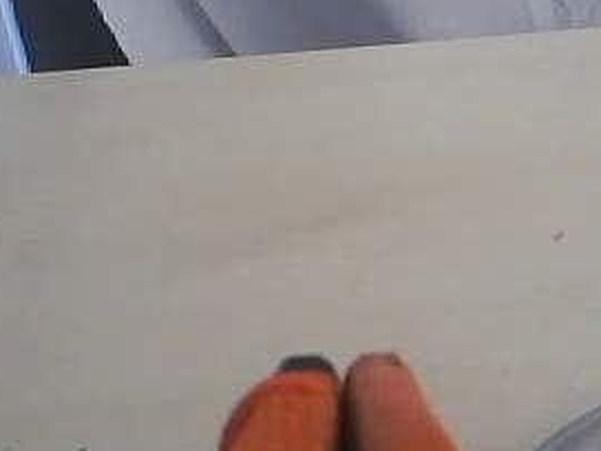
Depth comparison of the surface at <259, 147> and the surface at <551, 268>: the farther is the surface at <259, 147>.
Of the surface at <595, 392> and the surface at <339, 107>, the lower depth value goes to the surface at <595, 392>.
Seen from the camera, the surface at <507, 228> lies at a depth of 47.1cm.
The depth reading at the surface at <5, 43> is 93.7cm.
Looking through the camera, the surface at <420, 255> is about 46.2cm away.
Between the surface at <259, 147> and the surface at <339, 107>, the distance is 5.5cm.
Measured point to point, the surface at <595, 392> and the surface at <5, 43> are 69.3cm apart.
